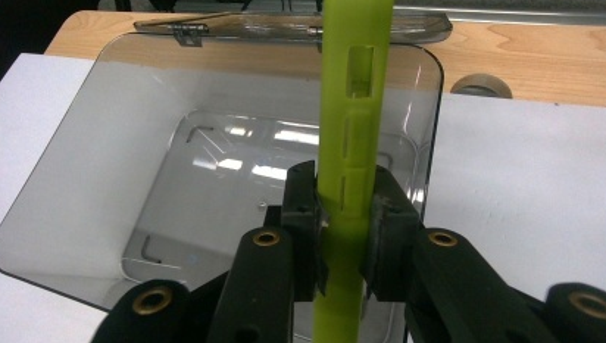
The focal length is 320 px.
Prompt: Checking: how far is pixel [368, 155] from my camera right now? Tell me briefly.
Response: I'd say 8 centimetres.

Prompt: Checking: how far is pixel [22, 234] from my camera right now? Tell me briefly.
Response: I'd say 19 centimetres.

Prompt: Checking: how far is pixel [24, 212] from my camera right now? Tell me briefly.
Response: I'd say 19 centimetres.

Prompt: Checking: how far is pixel [146, 52] from my camera right now? Tell me briefly.
Response: I'd say 24 centimetres.

Prompt: Checking: how far is pixel [274, 171] from my camera right now? Tell me briefly.
Response: I'd say 27 centimetres.

Prompt: Checking: how far is pixel [486, 31] from my camera right now? Tell me briefly.
Response: I'd say 30 centimetres.

